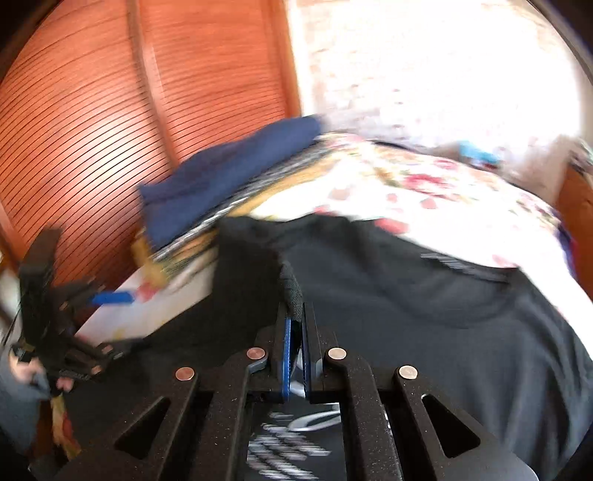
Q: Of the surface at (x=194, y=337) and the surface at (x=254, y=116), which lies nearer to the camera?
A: the surface at (x=194, y=337)
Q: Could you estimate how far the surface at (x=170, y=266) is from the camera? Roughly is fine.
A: 10 inches
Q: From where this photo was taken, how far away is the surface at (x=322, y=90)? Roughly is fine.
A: 64 inches
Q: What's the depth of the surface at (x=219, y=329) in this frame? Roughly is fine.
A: 8 inches
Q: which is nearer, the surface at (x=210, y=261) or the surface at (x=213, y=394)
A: the surface at (x=213, y=394)
